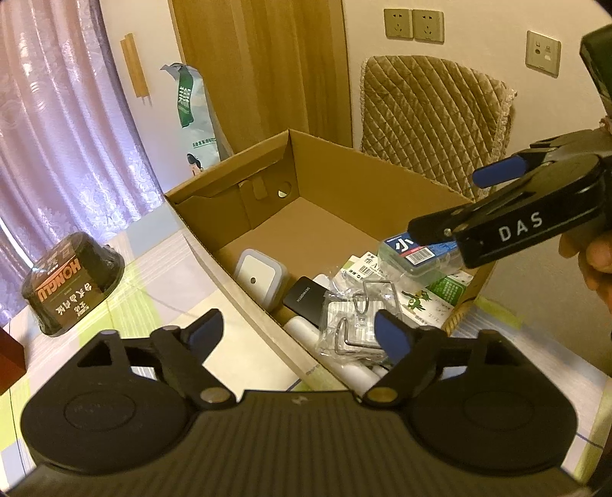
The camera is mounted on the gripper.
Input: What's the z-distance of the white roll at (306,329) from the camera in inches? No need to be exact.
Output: 10 inches
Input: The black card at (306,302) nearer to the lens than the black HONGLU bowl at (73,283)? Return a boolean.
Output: true
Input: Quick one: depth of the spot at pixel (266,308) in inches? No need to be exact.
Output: 12 inches
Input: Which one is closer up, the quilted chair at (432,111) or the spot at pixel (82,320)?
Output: the spot at pixel (82,320)
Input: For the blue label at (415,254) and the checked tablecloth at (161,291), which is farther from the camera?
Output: the checked tablecloth
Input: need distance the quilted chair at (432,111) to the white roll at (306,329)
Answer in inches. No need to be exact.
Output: 24 inches
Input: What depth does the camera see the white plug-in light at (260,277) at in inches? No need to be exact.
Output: 12 inches
